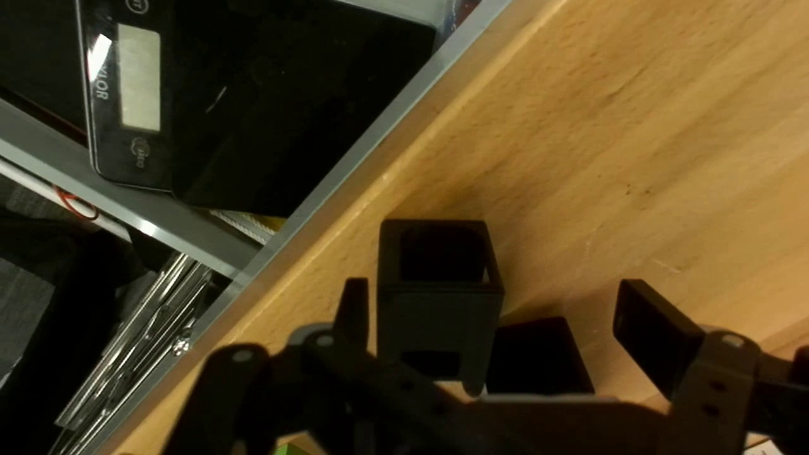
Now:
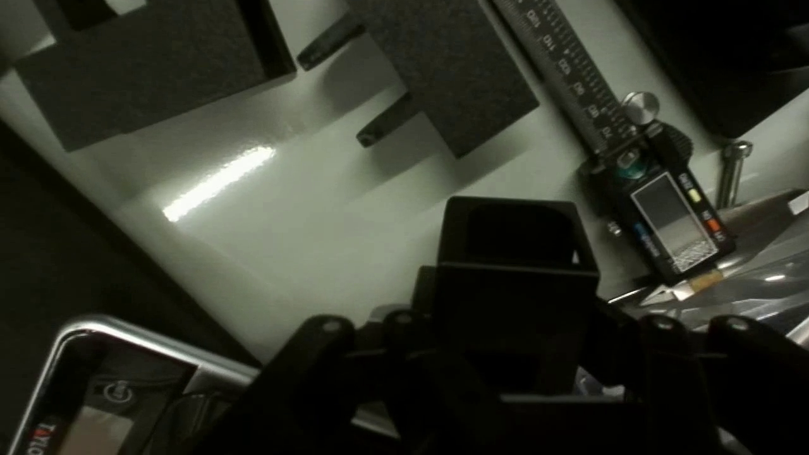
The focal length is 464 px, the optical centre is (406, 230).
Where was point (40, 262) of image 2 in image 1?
out of view
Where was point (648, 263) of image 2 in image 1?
out of view
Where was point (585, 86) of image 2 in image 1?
out of view
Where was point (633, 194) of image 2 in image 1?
out of view
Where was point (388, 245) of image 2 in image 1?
out of view
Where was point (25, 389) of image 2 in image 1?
[76, 38]
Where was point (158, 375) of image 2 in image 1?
out of view
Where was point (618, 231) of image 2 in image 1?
out of view
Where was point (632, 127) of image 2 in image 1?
out of view
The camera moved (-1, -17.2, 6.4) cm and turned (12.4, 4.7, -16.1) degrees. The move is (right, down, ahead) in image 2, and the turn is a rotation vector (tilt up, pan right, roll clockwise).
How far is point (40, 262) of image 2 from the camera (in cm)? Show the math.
Match in image 1: out of view, so can't triangulate
Depth by eye ≈ 18.6 cm
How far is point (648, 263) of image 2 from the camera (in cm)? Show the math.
Match in image 1: out of view, so can't triangulate
Depth by eye ≈ 18.3 cm
